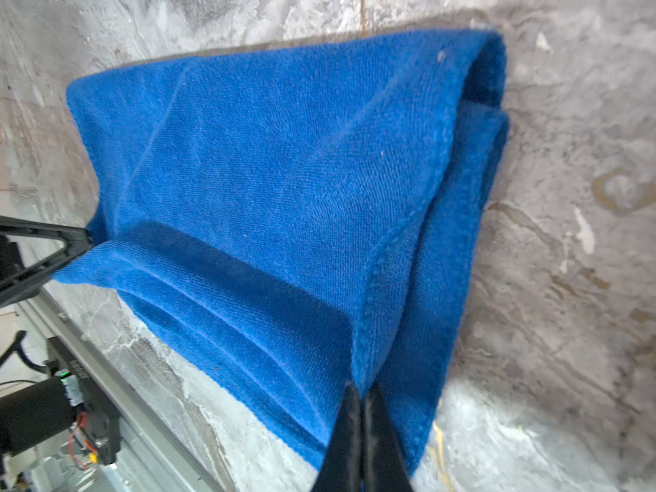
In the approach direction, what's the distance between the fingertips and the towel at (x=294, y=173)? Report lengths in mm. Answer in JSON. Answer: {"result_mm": 55}
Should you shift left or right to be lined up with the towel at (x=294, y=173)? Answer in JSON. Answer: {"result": "left"}
